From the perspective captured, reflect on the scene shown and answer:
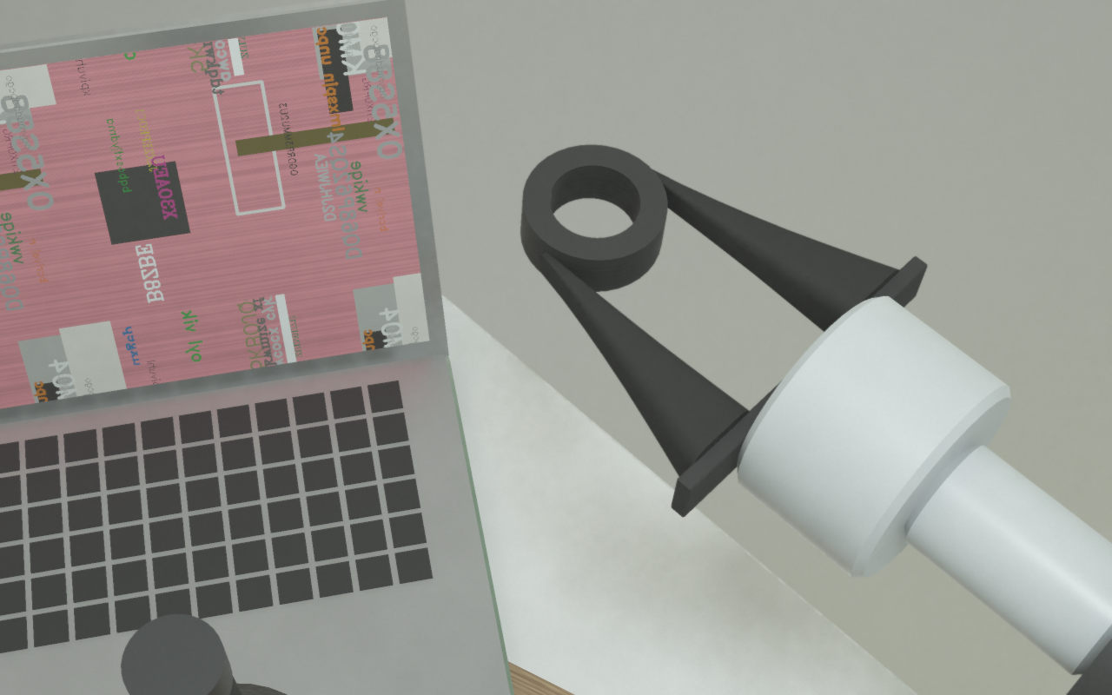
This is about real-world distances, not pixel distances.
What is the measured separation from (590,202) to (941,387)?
55.09 inches

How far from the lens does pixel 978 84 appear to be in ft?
6.683

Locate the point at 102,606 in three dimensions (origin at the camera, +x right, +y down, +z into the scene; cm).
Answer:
(-21.3, 12.2, 84.0)

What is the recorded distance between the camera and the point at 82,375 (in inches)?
34.87

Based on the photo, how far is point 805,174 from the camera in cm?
196.7

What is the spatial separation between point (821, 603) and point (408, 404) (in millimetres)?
886

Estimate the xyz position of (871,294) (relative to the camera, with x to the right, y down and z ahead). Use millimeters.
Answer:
(108, -18, 610)

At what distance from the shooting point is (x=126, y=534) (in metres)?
0.860

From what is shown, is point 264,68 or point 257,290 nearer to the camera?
point 264,68

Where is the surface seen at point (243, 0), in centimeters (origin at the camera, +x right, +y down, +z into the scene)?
(-36.5, -40.6, 209.1)

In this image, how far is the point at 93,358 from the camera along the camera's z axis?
2.892 ft

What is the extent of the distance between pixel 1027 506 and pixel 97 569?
471mm

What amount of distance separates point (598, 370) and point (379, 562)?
98.8 centimetres

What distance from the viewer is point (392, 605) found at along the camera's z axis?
2.768ft

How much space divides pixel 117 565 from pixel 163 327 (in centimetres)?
11.8

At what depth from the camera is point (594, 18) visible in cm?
208.3

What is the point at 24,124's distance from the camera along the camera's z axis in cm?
81.0

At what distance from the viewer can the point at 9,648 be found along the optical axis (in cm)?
82.9

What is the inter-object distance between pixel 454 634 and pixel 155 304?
0.712 ft

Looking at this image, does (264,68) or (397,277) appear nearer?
(264,68)
